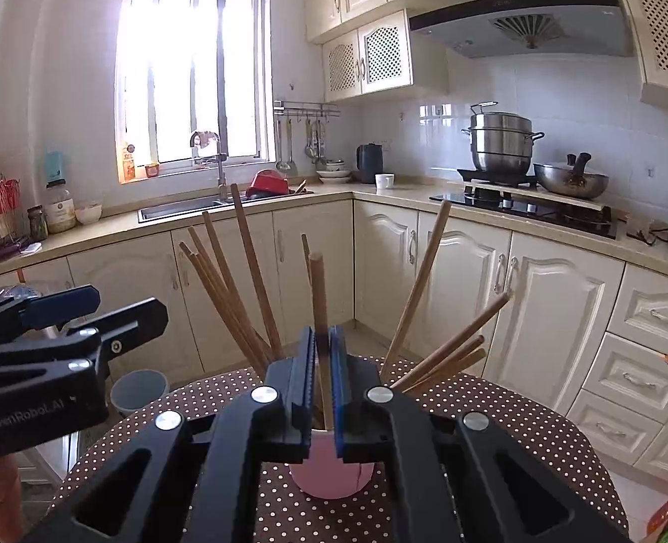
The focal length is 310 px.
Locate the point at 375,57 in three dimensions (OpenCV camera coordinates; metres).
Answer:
(0.250, -1.203, 1.444)

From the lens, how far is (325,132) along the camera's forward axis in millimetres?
2038

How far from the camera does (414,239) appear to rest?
4.424 ft

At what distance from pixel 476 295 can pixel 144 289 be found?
1.314 m

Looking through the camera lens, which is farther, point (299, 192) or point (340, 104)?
point (340, 104)

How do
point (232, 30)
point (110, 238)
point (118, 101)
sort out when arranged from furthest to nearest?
point (232, 30) → point (118, 101) → point (110, 238)

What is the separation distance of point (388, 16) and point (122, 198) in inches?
68.88

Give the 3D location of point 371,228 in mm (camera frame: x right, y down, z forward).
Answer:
(191, -218, 1565)

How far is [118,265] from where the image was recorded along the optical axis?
3.202ft

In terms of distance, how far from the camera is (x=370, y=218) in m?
1.544

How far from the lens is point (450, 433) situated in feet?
0.250

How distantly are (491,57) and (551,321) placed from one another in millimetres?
1321

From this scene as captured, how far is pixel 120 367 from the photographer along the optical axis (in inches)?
41.70

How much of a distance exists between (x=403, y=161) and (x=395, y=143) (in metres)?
0.135

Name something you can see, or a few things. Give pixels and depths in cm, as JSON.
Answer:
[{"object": "pink cup", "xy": [330, 479], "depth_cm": 22.7}]

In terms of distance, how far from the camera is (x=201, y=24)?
1368mm

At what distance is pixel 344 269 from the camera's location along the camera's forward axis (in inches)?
65.68

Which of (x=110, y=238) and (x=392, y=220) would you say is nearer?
(x=110, y=238)
